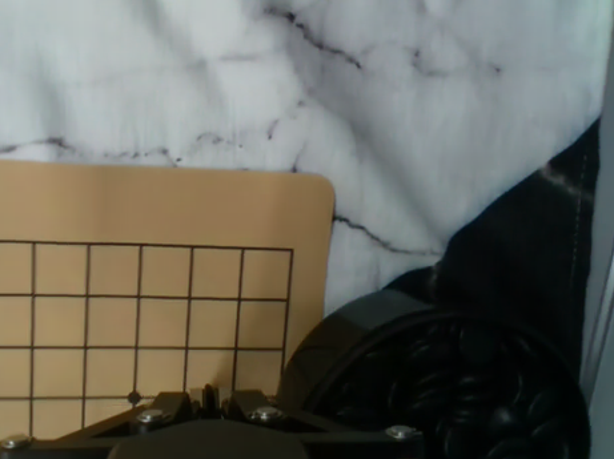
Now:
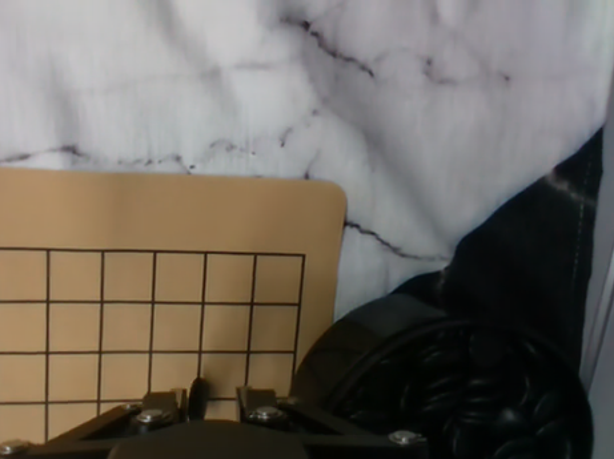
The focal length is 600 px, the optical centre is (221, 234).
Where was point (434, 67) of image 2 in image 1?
[423, 59]
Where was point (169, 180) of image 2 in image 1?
[155, 172]
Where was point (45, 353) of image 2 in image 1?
[31, 347]
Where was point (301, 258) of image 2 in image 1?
[289, 253]
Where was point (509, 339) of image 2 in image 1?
[502, 334]
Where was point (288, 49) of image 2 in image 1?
[273, 40]
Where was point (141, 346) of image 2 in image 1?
[127, 342]
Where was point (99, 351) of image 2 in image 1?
[84, 347]
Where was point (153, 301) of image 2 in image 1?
[139, 295]
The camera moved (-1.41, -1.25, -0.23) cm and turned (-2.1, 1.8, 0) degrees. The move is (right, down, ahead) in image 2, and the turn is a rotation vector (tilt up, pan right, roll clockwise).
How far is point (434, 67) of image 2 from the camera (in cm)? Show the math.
In image 1: (423, 59)
Lens distortion: small
Without the rotation = (423, 59) rotated by (2.1, -1.8, 0) degrees = (404, 37)
Disparity in x = 404 − 434 = -30 px
Pixels from centre = 404 − 221 = 183 px
Depth = (focal length × move right − pixels from centre × move ahead) ÷ disparity = (600 × (-1.41) − 183 × (-0.23)) ÷ (-30) = (-846 − (-42.09)) ÷ (-30) = -803.91 ÷ (-30) = 26.8 cm
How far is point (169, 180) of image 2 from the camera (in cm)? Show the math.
In image 1: (155, 172)
Lens distortion: small
Without the rotation = (155, 172) rotated by (2.1, -1.8, 0) degrees = (136, 149)
Disparity in x = 136 − 169 = -33 px
Pixels from centre = 136 − 221 = -85 px
Depth = (focal length × move right − pixels from centre × move ahead) ÷ disparity = (600 × (-1.41) − (-85) × (-0.23)) ÷ (-33) = (-846 − 19.55) ÷ (-33) = -865.55 ÷ (-33) = 26.2 cm
